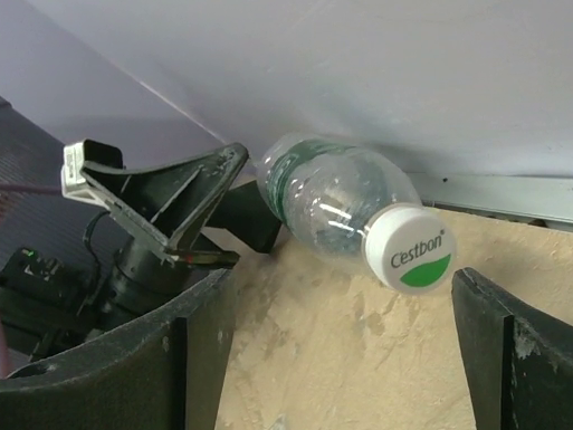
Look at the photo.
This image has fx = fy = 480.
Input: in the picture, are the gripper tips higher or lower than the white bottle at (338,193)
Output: lower
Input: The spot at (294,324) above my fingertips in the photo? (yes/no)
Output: no
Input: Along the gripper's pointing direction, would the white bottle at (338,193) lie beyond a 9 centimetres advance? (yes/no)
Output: no
